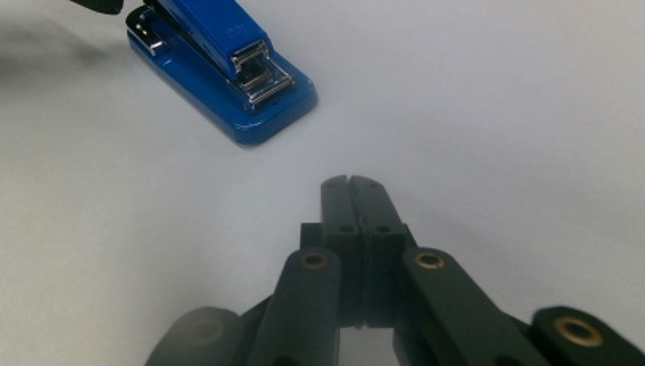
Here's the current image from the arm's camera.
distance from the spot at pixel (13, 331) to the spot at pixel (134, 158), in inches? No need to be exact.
It comes to 3 inches.

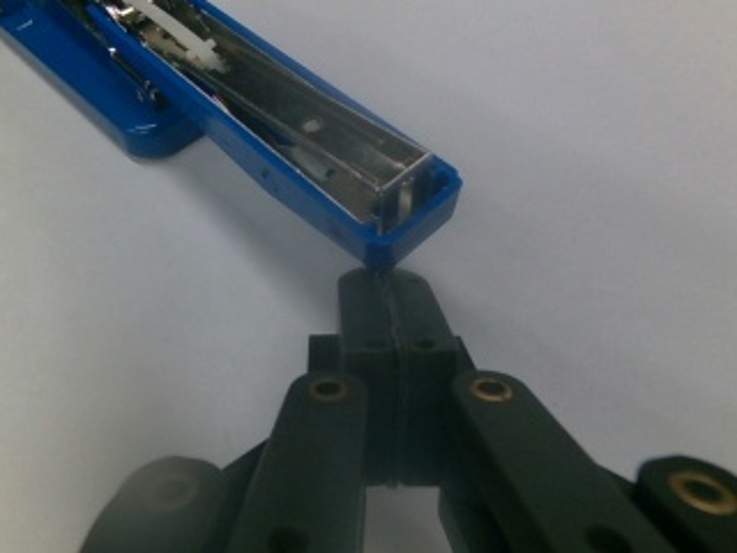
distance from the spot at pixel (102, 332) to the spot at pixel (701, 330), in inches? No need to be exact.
It comes to 6 inches.

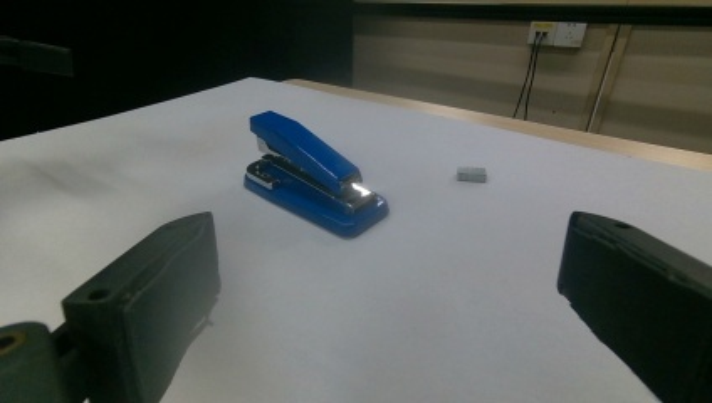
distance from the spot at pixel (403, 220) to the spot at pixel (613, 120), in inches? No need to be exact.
It comes to 54 inches.

